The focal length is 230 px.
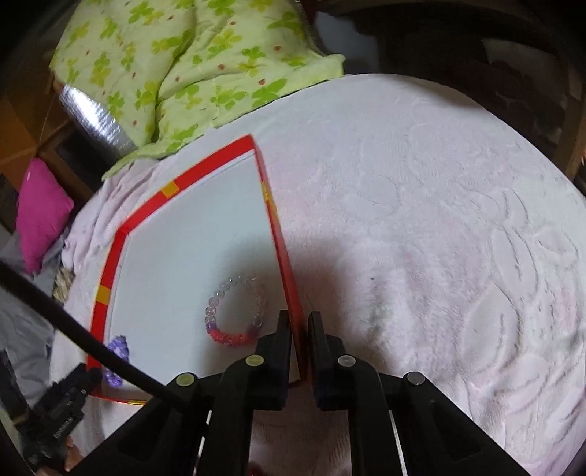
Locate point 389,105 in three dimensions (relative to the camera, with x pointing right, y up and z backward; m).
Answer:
(0.131, 0.217, -0.245)

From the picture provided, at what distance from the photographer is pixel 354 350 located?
12.1cm

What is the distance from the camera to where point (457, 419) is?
0.04 m

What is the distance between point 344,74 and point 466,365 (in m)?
0.58

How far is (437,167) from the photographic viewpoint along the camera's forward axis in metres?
0.17

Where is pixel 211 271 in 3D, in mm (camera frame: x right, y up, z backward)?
(-73, -11, -182)

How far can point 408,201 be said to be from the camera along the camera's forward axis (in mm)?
158

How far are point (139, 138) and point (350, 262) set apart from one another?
85.8 cm

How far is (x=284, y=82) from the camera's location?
1.275ft

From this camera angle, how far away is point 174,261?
209 mm

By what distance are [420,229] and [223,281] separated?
0.15 meters

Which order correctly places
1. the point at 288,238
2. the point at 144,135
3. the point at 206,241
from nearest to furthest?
the point at 288,238
the point at 206,241
the point at 144,135

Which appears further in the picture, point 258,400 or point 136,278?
point 136,278

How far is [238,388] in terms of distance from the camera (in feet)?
0.21

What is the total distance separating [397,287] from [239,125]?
0.42m

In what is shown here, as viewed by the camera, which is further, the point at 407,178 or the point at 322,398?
the point at 407,178

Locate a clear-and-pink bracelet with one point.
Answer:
(234,311)

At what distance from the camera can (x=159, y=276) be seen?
20.8 centimetres
